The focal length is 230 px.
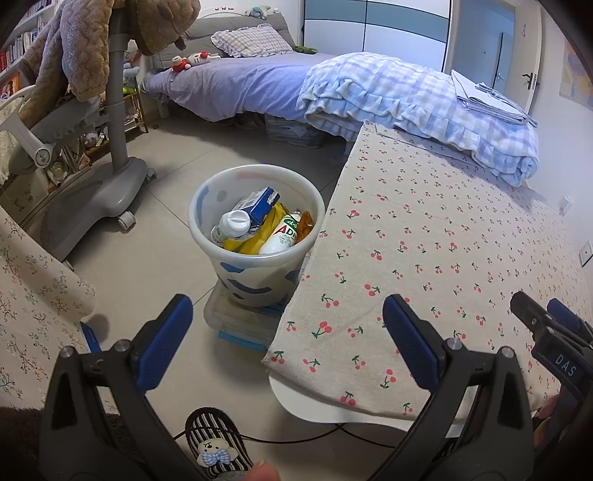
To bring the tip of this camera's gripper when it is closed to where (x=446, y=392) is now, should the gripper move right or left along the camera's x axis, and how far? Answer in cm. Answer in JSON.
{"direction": "right", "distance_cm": 4.6}

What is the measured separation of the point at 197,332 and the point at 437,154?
712mm

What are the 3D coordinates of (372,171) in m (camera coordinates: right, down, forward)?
(0.144, -0.105, 0.359)

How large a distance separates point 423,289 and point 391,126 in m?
0.437

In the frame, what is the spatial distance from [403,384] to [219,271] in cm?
27.5

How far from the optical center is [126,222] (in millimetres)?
644

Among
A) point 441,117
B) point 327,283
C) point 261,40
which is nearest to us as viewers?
point 327,283

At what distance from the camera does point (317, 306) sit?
0.202 metres

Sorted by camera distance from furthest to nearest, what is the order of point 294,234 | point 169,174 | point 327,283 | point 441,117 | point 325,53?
point 325,53
point 169,174
point 441,117
point 294,234
point 327,283

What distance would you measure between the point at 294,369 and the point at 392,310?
0.104 m

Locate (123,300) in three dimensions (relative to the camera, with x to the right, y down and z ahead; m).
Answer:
(-0.459, 0.191, 0.498)

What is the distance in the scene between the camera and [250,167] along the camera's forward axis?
1.181 ft

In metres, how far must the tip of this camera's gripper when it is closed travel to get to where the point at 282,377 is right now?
0.084

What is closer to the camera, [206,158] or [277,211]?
[277,211]

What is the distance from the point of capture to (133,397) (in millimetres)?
40

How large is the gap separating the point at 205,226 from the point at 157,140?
3.951 ft

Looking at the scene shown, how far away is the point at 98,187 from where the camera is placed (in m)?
0.671

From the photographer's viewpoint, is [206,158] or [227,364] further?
[206,158]

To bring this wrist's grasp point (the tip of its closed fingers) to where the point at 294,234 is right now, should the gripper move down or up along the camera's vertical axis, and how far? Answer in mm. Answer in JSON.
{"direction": "up", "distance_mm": 32}

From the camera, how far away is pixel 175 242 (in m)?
0.642

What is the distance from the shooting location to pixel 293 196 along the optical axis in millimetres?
377

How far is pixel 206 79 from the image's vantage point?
87.7 cm

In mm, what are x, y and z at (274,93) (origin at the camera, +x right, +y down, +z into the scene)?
(-48, -505, 716)

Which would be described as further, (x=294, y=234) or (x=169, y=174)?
(x=169, y=174)

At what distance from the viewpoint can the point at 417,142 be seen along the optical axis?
45.1 centimetres

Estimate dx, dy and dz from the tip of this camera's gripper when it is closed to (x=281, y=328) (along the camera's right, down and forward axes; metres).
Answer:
(-0.005, 0.049, 0.056)

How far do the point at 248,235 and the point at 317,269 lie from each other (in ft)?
0.380
